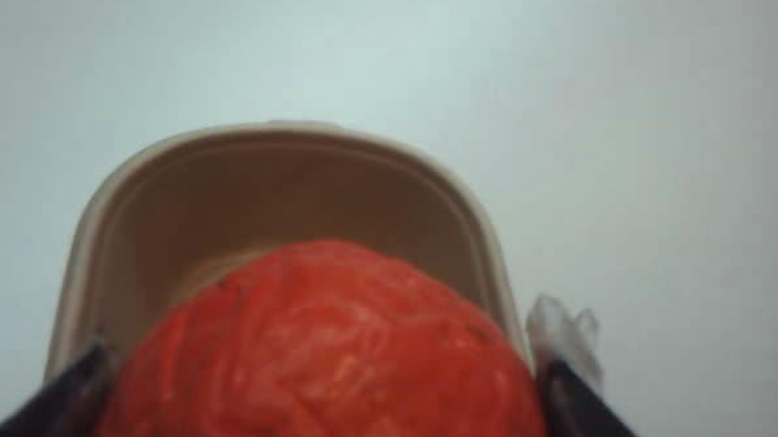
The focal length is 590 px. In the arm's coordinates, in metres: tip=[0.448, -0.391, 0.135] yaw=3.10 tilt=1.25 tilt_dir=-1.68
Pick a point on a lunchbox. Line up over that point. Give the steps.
Lunchbox: at (274, 171)
Going straight down, the gripper lands at: (318, 369)
Gap right in the picture ~ -0.014 m
Gap up in the picture ~ 0.078 m
Picture right, in the arm's axes = (cos(yaw), sin(yaw)) = (cos(3.10), sin(3.10)) = (-0.999, 0.042)
Picture up, in the arm's axes = (-sin(yaw), cos(yaw)) = (-0.042, -0.999)
Move = gap right * picture right + gap up * picture up = -0.014 * (-0.999, 0.042) + 0.078 * (-0.042, -0.999) = (0.011, -0.079) m
Goal = tip + move = (0.448, -0.391) + (0.011, -0.079) = (0.459, -0.470) m
Length of the move = sqrt(0.011**2 + (-0.079)**2) = 0.080 m
Lined up to begin with (within 0.02 m)? 0.080 >= 0.02, so no
